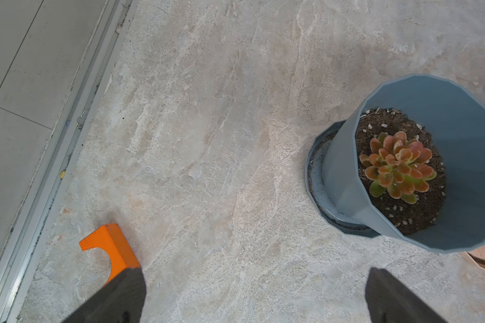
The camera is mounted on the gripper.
### Identify the one nearer the gripper fingertips: the orange block seen at <108, 238> or the succulent seen at <398, 170>. Answer in a sentence.
Measured against the orange block seen at <108, 238> and the succulent seen at <398, 170>, the gripper tips sit closer to the succulent.

### How distant is the blue-grey pot seen at <435, 102> from the gripper fingertips (mm)? Roughly is fine. Answer in a sentence.
The Euclidean distance from the gripper fingertips to the blue-grey pot seen at <435, 102> is 245mm.

